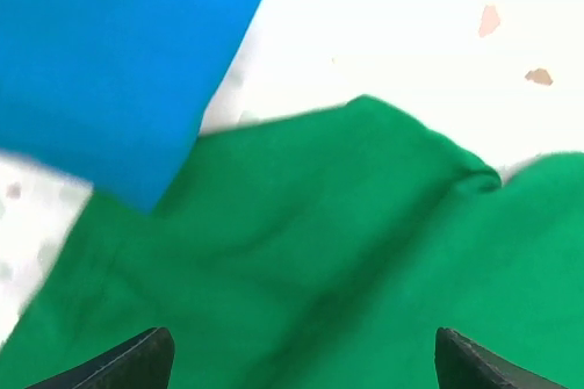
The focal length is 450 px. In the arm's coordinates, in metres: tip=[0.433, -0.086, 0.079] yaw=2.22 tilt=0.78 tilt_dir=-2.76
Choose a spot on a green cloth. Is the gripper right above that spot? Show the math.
Green cloth: pixel (304, 258)
Where the gripper would land: (272, 302)
Error right in the picture ≈ 0.015 m
Error up in the picture ≈ 0.020 m
Picture right, in the arm's axes = (cos(yaw), sin(yaw)) = (cos(2.22), sin(2.22)) = (-0.605, 0.797)
Picture up, in the arm's axes = (-sin(yaw), cos(yaw)) = (-0.797, -0.605)
Move = error right × picture right + error up × picture up = 0.015 × (-0.605, 0.797) + 0.020 × (-0.797, -0.605) = (-0.025, 0.000) m
Goal = tip + move = (0.433, -0.086) + (-0.025, 0.000) = (0.408, -0.086) m
Length of the move = √((-0.025)² + 0.000²) = 0.025 m
Lined up (within 0.02 m)? 0.025 ≥ 0.02, so no
